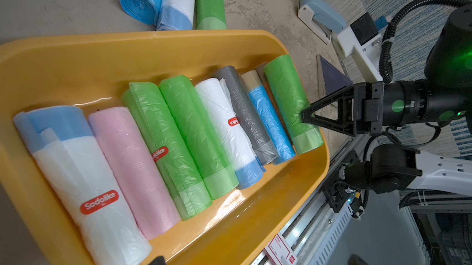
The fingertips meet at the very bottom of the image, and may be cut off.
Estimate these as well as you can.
Operator: What direction, left or right, puts the gripper in line with the grey roll at (x=245, y=110)?
Robot: left
Operator: Across and up/down, how far is the green roll at (x=280, y=71) from where the TCP is pointing in cm? Use signs: + is left and down.
Robot: (-3.5, -6.9)
Operator: how far till the fingertips are even with the grey roll at (x=245, y=110)
(Unit: cm)
Robot: 21.1
